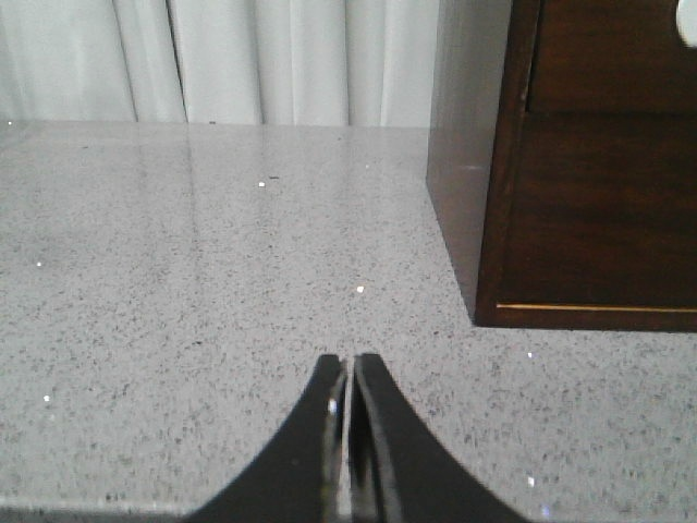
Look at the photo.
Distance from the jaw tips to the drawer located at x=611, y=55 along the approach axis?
15.1 centimeters.

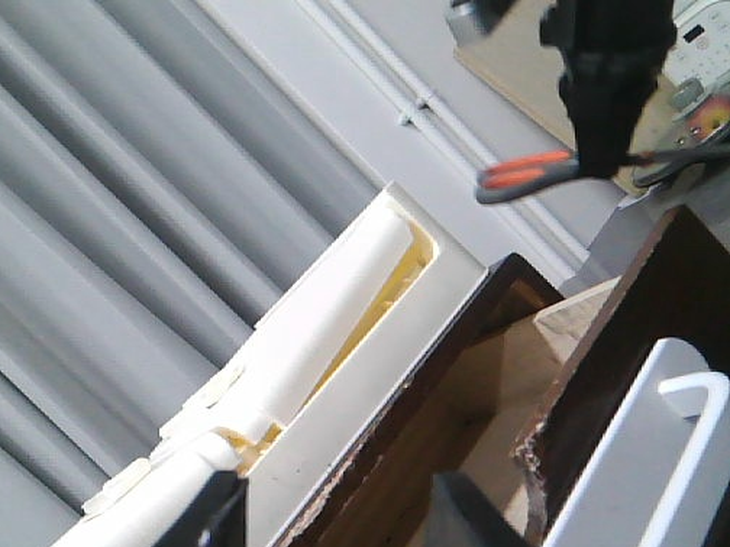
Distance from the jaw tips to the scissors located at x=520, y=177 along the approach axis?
37.9 centimeters.

